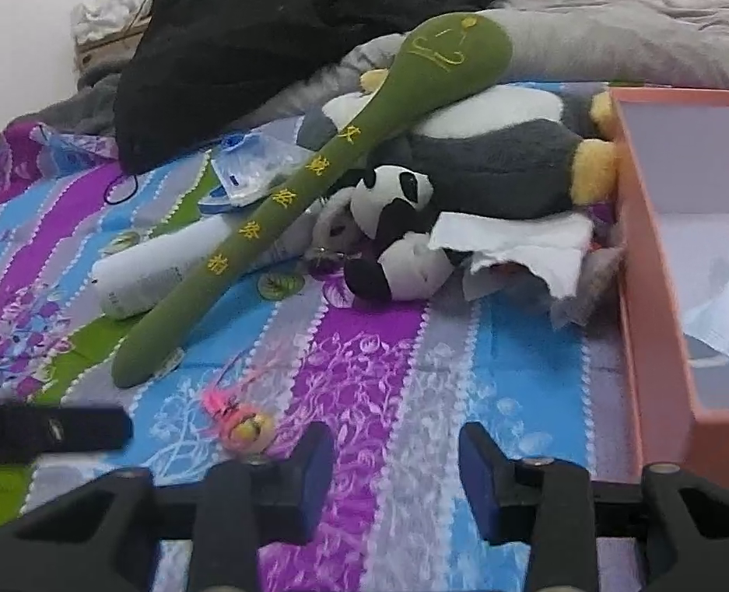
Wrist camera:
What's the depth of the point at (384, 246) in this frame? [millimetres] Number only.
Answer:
439
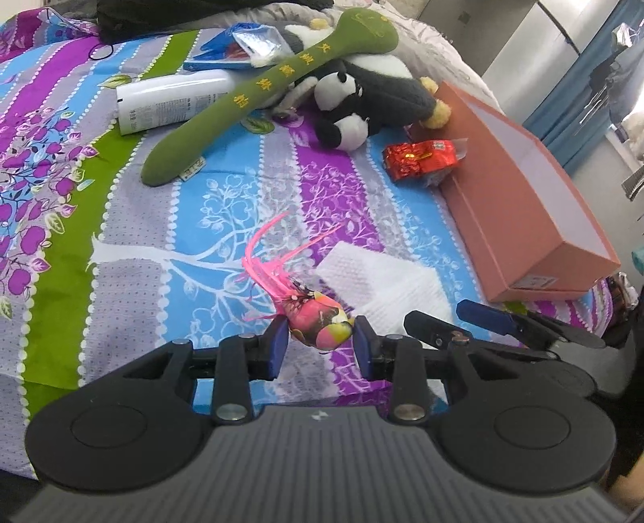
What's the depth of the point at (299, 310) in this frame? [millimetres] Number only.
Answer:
153
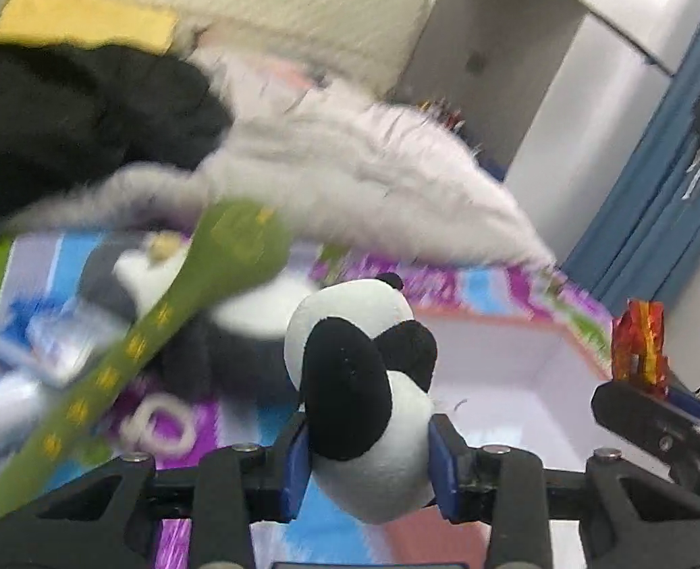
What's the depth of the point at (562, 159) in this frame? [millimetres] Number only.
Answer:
2097
